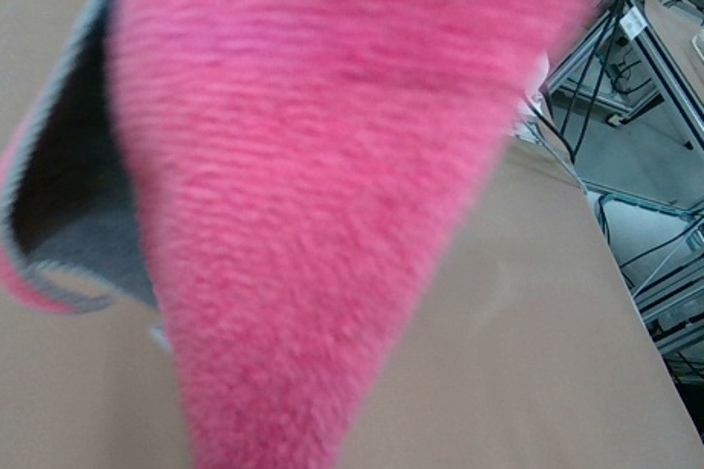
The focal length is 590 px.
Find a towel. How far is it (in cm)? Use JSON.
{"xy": [301, 193], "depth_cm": 10.6}
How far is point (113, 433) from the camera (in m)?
0.396
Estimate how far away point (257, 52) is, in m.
0.103
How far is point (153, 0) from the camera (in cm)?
10.6
